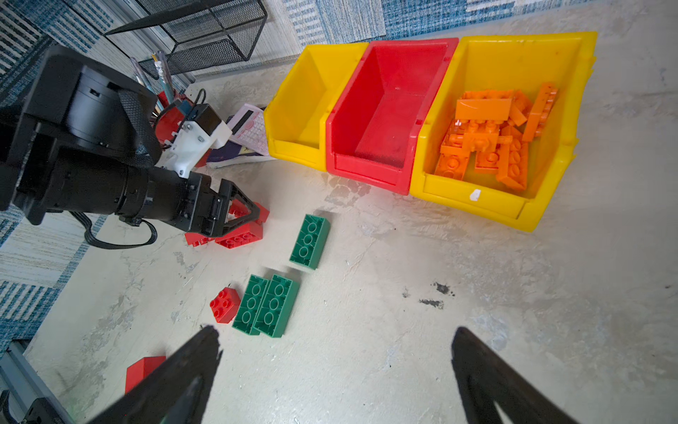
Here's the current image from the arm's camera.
Question: Between the small red brick @ (x=224, y=305) and the surface at (x=363, y=186), what's the distance?
[A] 14.5 centimetres
[B] 24.3 centimetres
Answer: [B] 24.3 centimetres

Question: Can you tell me whether the surface at (x=554, y=261) or the surface at (x=266, y=123) is closer to the camera?
[A] the surface at (x=266, y=123)
[B] the surface at (x=554, y=261)
Answer: [B] the surface at (x=554, y=261)

Question: Estimate the distance that separates the surface at (x=266, y=123) and the surface at (x=554, y=261).
[A] 39.0 centimetres
[B] 132.9 centimetres
[C] 72.0 centimetres
Answer: [A] 39.0 centimetres

Question: the camera and the surface at (x=363, y=186) more than 22 centimetres apart?
[A] No
[B] Yes
Answer: [B] Yes

Question: Looking at this photo, would you say the small red brick @ (x=224, y=305) is nearer to the camera than the surface at (x=568, y=157)?
[A] Yes
[B] No
Answer: [B] No

Question: the surface at (x=417, y=165) or the surface at (x=221, y=156) nearer to camera
[A] the surface at (x=221, y=156)
[B] the surface at (x=417, y=165)
Answer: [B] the surface at (x=417, y=165)

Question: Camera distance of the surface at (x=480, y=329)?
[A] 13.6 centimetres
[B] 22.8 centimetres
Answer: [B] 22.8 centimetres

